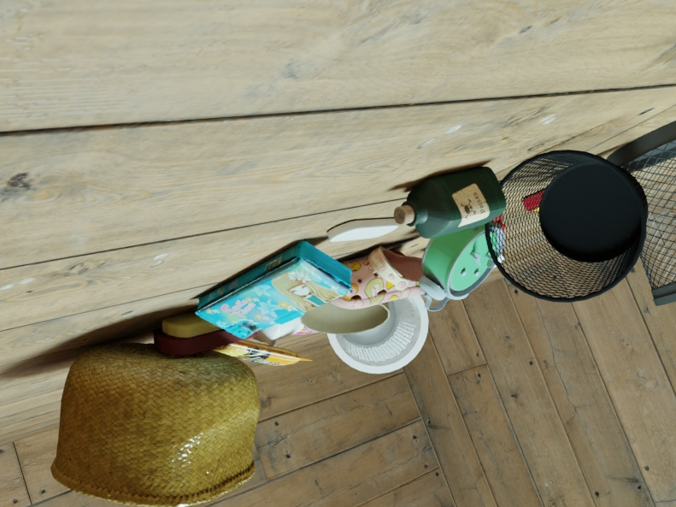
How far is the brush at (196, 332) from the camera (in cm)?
121.3
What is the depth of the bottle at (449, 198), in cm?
88.3
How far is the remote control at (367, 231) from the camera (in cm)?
100.4
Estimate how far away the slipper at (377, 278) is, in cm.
123.9
